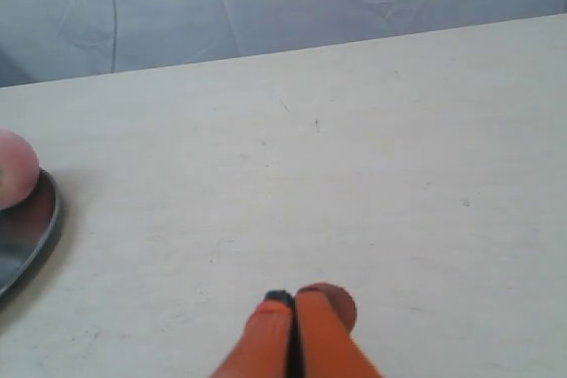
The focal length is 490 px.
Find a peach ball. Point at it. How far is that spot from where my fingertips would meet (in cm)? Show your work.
Where the fingertips would meet: pixel (294, 326), depth ≈ 12.0 cm
Peach ball: pixel (2, 168), depth ≈ 45.3 cm
Forward = object depth - fingertip depth = 45.3 - 12.0 = 33.3 cm
Right of the fingertips ≈ -26.6 cm
Down from the fingertips ≈ -5.6 cm
Total distance = sqrt(forward^2 + right^2 + down^2) = sqrt(33.3^2 + (-26.6)^2 + (-5.6)^2) = 43.0 cm
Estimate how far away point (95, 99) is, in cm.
65.3
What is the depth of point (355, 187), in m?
0.415
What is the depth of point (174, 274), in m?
0.377
